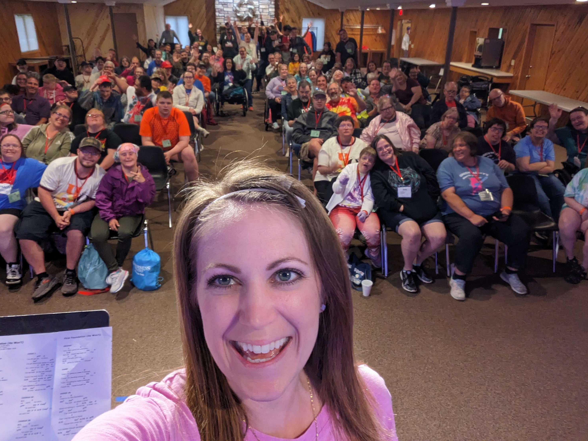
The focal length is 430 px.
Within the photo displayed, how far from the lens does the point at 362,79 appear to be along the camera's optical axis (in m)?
9.85

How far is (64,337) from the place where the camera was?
958 millimetres

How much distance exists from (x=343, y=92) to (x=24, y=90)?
5019mm

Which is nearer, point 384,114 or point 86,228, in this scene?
point 86,228

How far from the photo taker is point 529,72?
33.9ft

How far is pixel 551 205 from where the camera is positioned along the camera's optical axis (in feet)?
14.6

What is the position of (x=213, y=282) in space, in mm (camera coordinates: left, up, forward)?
(138, -105, 732)

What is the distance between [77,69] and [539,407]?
16.5 m

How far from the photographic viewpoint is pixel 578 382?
8.94 feet

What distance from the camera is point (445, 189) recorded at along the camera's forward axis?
3.87 metres

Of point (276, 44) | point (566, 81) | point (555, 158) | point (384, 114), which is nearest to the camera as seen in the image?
point (384, 114)

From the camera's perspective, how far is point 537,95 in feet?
29.5

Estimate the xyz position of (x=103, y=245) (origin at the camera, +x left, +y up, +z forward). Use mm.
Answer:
(1580, -208, 3572)

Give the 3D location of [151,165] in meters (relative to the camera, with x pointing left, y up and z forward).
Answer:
(1.57, 0.60, 4.74)

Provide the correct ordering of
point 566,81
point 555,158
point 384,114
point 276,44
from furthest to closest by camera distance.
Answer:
point 276,44 > point 566,81 > point 555,158 > point 384,114

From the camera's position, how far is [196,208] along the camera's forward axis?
823 millimetres

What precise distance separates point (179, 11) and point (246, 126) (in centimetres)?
1219

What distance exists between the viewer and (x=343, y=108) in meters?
6.54

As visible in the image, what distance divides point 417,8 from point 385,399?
16.3 meters

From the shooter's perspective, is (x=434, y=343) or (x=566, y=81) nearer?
(x=434, y=343)

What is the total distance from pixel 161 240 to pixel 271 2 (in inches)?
682

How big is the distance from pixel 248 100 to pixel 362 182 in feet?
23.3
